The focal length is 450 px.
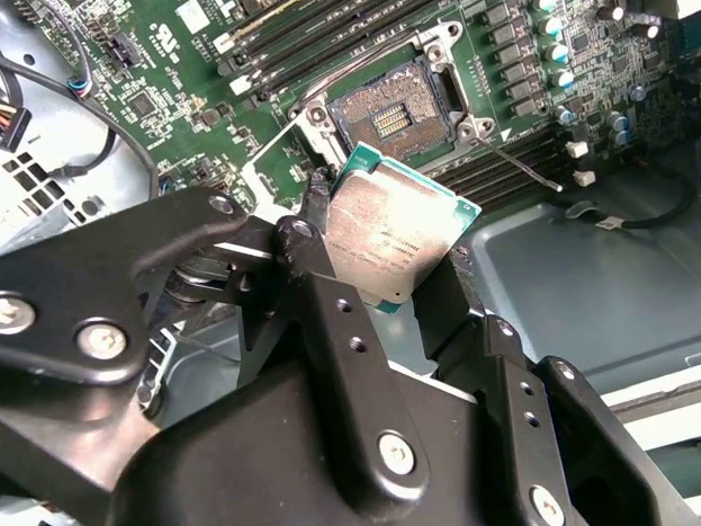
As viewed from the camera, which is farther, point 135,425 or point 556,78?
point 556,78

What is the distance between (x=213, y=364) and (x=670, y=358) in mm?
273

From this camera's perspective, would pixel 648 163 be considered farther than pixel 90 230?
Yes

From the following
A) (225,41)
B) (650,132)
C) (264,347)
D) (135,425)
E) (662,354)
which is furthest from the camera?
(650,132)

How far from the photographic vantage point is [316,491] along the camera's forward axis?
0.199 ft

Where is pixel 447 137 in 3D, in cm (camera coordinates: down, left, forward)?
(-7.2, -5.6, 25.5)

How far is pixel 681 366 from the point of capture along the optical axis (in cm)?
17.2

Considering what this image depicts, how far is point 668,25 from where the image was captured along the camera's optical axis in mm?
226

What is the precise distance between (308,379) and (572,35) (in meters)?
0.24

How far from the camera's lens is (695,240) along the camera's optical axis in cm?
21.0

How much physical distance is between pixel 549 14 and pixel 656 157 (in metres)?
0.11

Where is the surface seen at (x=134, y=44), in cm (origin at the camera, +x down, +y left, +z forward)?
(-11.5, 11.3, 23.0)

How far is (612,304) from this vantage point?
0.21m

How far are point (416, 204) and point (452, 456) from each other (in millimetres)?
81

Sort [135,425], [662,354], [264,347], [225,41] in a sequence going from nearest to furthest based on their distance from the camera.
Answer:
1. [135,425]
2. [264,347]
3. [662,354]
4. [225,41]

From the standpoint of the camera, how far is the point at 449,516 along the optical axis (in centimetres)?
6.5

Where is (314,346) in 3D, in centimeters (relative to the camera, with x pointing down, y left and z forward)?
(1.5, 0.6, 8.0)

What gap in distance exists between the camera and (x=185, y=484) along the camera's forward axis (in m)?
0.05

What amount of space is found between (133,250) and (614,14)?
0.817ft

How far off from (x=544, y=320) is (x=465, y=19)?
158 mm

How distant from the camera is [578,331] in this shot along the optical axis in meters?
0.21

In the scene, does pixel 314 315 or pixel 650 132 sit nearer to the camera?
pixel 314 315

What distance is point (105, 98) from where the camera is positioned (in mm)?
245
